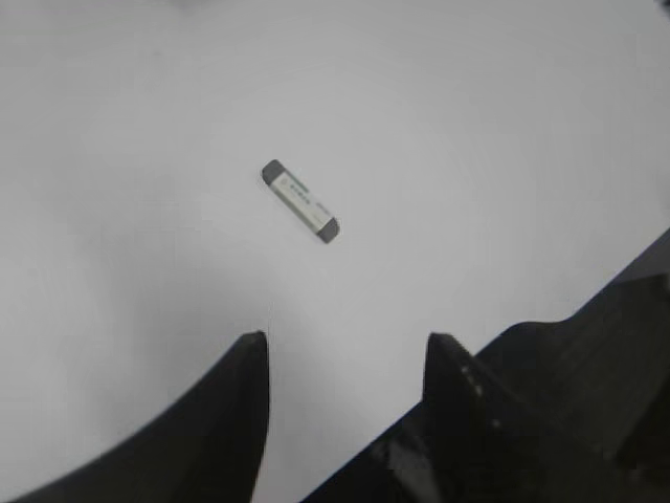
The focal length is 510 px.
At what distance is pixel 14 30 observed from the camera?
31.0cm

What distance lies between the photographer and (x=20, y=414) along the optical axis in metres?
0.26

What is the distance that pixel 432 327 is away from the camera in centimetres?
35.3

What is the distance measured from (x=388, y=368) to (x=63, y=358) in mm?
188

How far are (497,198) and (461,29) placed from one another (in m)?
0.15

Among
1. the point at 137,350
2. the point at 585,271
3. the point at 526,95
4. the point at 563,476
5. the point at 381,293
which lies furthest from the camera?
the point at 526,95

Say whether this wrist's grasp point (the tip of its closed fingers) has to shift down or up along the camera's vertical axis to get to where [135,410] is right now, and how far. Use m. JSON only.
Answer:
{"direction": "down", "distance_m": 0.062}

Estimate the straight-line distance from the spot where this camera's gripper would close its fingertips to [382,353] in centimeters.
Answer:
22.1

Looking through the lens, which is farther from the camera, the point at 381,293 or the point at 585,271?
the point at 585,271

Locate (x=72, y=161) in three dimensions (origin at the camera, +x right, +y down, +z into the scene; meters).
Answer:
(-0.151, -0.041, 0.300)

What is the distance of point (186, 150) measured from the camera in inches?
12.86

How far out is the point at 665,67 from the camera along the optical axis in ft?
1.77

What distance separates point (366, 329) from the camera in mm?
335

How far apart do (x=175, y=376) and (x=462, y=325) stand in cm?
19.4

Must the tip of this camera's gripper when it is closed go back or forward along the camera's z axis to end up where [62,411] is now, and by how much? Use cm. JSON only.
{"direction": "forward", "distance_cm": 14.3}

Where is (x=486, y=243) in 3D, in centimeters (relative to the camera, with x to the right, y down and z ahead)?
(11.4, 0.8, 39.0)

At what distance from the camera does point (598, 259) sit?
0.43m

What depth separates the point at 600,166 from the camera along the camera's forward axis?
46.1 cm

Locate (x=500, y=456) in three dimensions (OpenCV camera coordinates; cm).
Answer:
(2.3, 3.1, 7.1)

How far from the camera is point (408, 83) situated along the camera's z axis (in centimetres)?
41.1

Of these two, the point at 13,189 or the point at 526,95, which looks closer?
the point at 13,189

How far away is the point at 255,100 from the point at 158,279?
14.0cm

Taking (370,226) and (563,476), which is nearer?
(563,476)

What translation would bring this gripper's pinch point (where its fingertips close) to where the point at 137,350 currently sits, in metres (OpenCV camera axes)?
(-0.110, 0.032, 0.163)

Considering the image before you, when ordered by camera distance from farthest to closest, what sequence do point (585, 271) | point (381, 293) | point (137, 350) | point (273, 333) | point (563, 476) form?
point (585, 271), point (381, 293), point (273, 333), point (137, 350), point (563, 476)

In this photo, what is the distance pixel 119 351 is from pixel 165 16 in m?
0.22

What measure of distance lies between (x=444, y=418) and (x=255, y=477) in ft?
0.13
